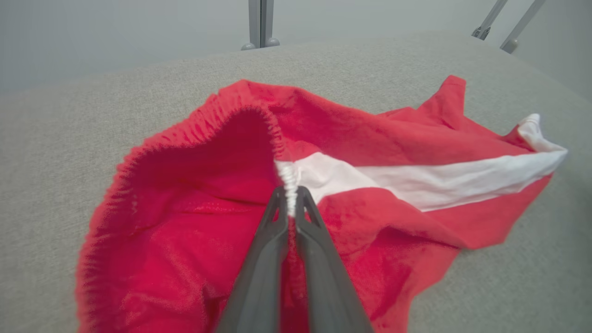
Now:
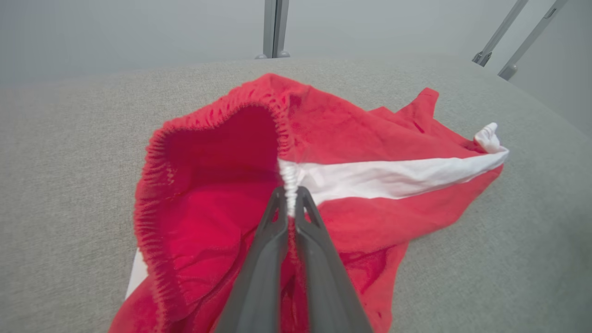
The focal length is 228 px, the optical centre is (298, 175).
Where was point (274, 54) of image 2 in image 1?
[262, 42]
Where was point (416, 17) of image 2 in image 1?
out of view
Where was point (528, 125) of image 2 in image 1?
[553, 110]
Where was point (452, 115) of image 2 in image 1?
[474, 104]
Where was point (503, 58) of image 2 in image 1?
[503, 33]
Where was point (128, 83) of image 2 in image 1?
[90, 92]
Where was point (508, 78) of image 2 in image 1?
[509, 54]
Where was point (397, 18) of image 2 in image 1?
out of view
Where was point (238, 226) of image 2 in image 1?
hidden
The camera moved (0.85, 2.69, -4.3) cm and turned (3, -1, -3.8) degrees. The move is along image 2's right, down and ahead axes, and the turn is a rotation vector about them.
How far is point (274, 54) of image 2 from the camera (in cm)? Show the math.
Same point in image 1: (262, 42)
Lens distortion: small
With the camera's turn undone = (262, 42) rotated by (-3, 1, 3.8) degrees = (275, 56)
Shift in y = 56 - 54 = 2 px, too small to triangulate
Depth by eye ≈ 66.5 cm
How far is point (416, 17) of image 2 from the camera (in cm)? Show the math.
Same point in image 1: out of view, so can't triangulate
Depth by eye ≈ 74.6 cm
